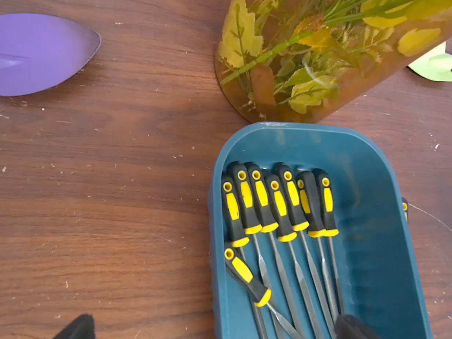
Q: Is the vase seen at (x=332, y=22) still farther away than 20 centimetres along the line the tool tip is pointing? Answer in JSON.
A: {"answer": false}
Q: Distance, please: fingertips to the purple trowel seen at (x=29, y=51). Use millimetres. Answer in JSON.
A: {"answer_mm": 254}
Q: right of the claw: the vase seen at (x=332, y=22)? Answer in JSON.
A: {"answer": true}
